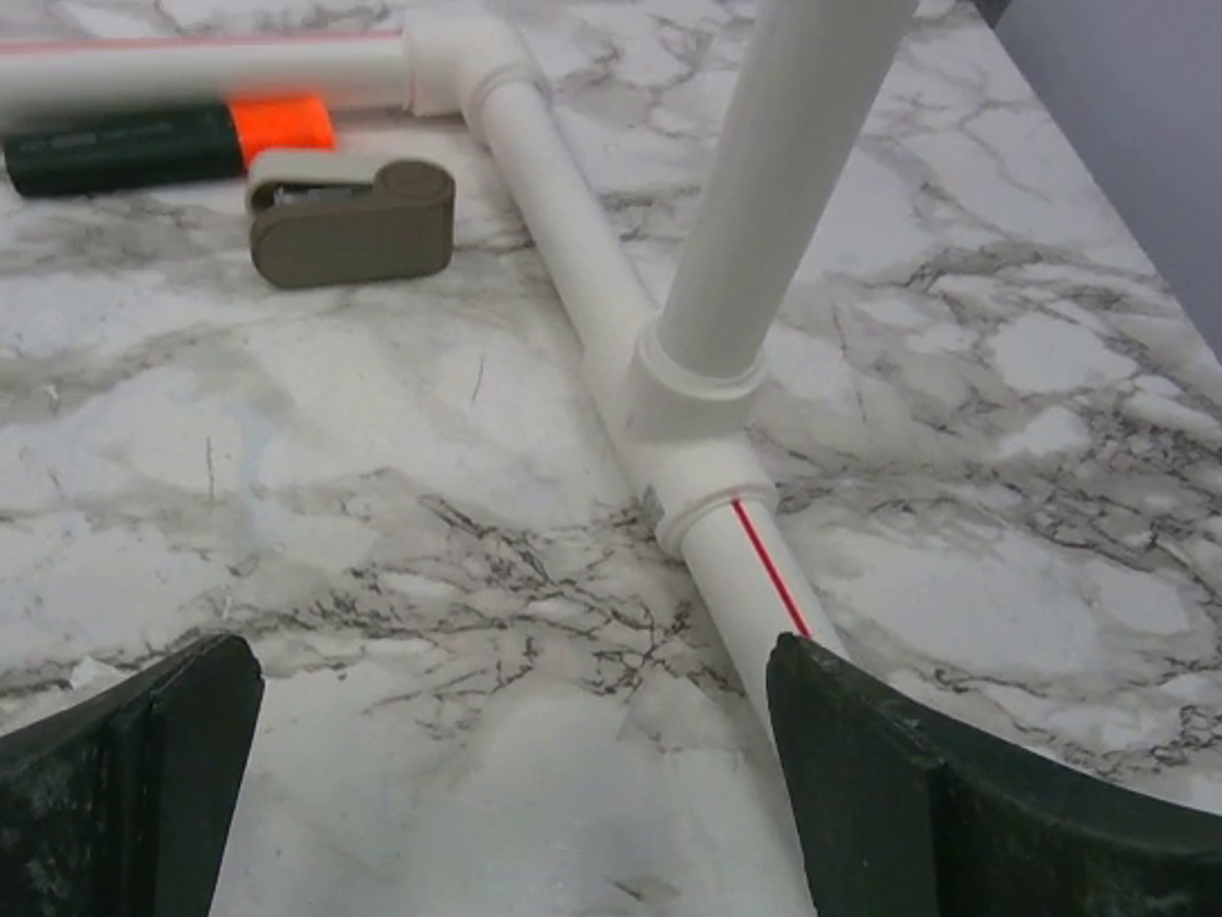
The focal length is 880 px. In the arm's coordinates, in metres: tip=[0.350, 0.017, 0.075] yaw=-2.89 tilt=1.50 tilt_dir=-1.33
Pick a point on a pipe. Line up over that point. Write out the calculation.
Pipe: pixel (816, 55)
Going straight down, the gripper lands at: (480, 794)
Error right in the image: about 0.045 m
Error up in the image: about 0.083 m
Image right, in the arm's axes = (cos(yaw), sin(yaw)) = (cos(-2.89), sin(-2.89)) = (-0.969, -0.249)
Image up, in the arm's axes = (-sin(yaw), cos(yaw)) = (0.249, -0.969)
Move = error right * image right + error up * image up = 0.045 * (-0.969, -0.249) + 0.083 * (0.249, -0.969) = (-0.023, -0.092) m
New position = tip + move = (0.350, 0.017) + (-0.023, -0.092) = (0.327, -0.075) m
Length of the move = sqrt((-0.023)^2 + (-0.092)^2) = 0.095 m
Lined up before the move (within 0.02 m)? 0.095 >= 0.02, so no
